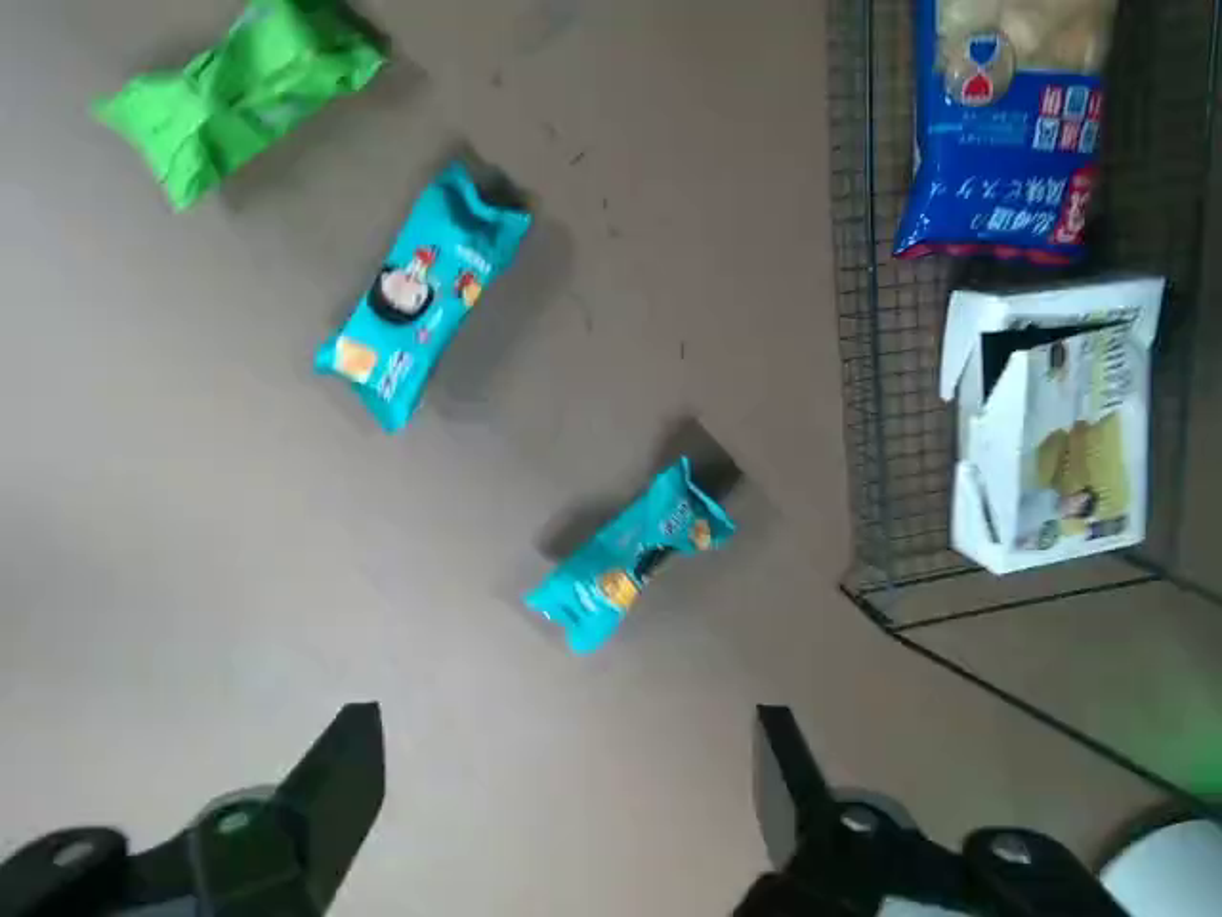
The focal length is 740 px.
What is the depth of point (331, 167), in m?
0.378
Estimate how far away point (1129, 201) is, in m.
0.420
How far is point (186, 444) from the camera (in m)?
0.401
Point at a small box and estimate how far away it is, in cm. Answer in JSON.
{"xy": [1047, 425], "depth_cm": 39.1}
